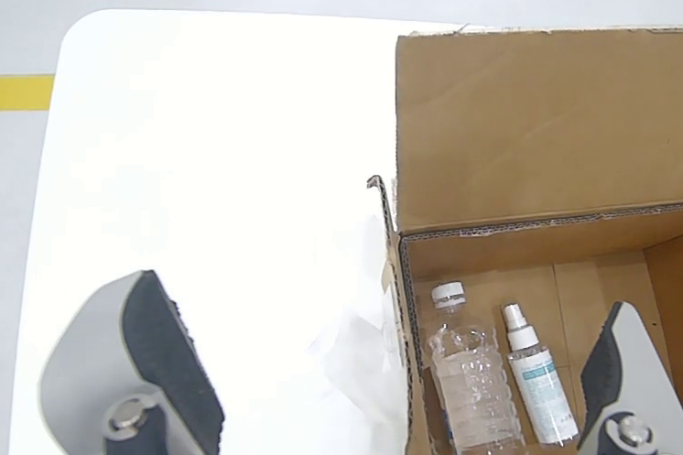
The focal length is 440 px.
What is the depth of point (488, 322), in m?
0.446
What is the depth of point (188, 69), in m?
0.467
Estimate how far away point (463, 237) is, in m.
0.310
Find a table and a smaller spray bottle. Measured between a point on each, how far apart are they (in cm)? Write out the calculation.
Table: pixel (188, 161), depth ≈ 45.2 cm
Smaller spray bottle: pixel (536, 384), depth ≈ 41.2 cm
Difference in the image plane ≈ 41.4 cm
Depth difference = 45.2 − 41.2 = 4.0 cm
Straight-line distance = √(difference in the image plane² + depth difference²) = √(41.4² + 4.0²) = 41.6 cm
